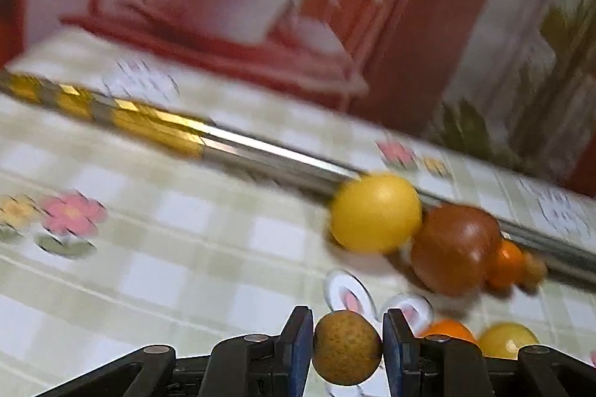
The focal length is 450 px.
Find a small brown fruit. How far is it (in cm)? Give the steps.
Position in the image: (345, 340)
Edge pixels: (345, 386), (349, 310)
Size in the image = sqrt((349 - 345)^2 + (386 - 310)^2) = 76 px
Actual size: about 2.4 cm
Distance from the camera = focal length * actual size / size in the image = 450 * 2.4 / 76 = 14.2 cm
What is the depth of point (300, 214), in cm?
32.0
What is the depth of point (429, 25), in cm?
58.1
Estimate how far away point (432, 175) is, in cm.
43.3
